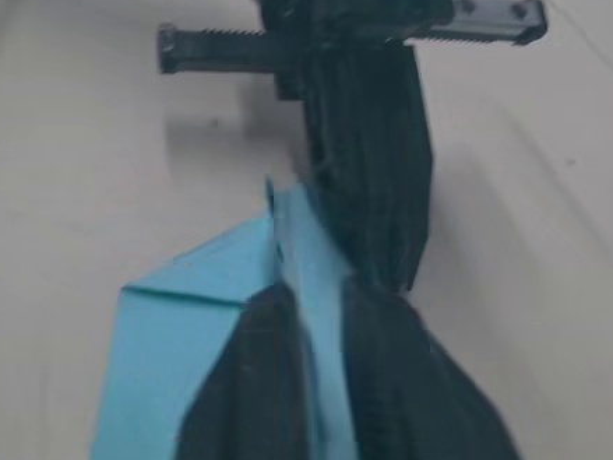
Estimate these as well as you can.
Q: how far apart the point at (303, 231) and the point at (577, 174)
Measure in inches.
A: around 5.4 inches
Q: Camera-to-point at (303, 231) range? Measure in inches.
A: around 6.2 inches
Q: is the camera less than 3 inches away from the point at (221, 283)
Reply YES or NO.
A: NO
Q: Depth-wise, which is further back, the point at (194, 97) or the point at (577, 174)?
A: the point at (577, 174)
